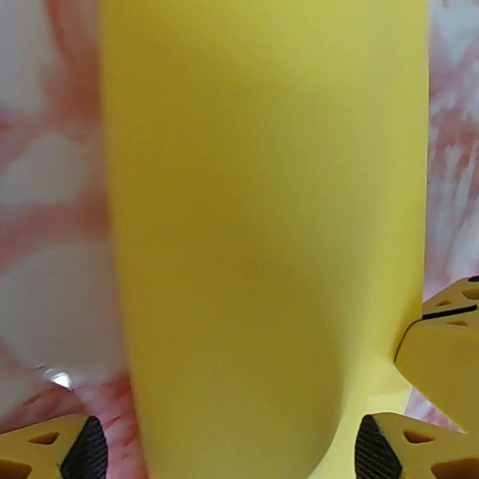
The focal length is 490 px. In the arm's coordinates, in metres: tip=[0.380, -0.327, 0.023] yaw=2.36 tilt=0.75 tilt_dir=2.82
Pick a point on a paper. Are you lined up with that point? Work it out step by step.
Paper: pixel (255, 115)
Spot straight below the gripper: (200, 423)
Gap right in the picture ≈ -0.005 m (measured in the arm's xy plane; from this camera angle, the point appears right of the landing spot)
Gap up in the picture ≈ 0.061 m
Picture right, in the arm's axes = (cos(yaw), sin(yaw)) = (cos(2.36), sin(2.36)) = (-0.710, 0.704)
Picture up, in the arm's axes = (-sin(yaw), cos(yaw)) = (-0.704, -0.710)
Move = gap right × picture right + gap up × picture up = -0.005 × (-0.710, 0.704) + 0.061 × (-0.704, -0.710) = (-0.039, -0.047) m
Target = tip + move = (0.380, -0.327) + (-0.039, -0.047) = (0.341, -0.374) m
Distance to move = √((-0.039)² + (-0.047)²) = 0.061 m
Lined up (within 0.02 m)? 0.061 ≥ 0.02, so no
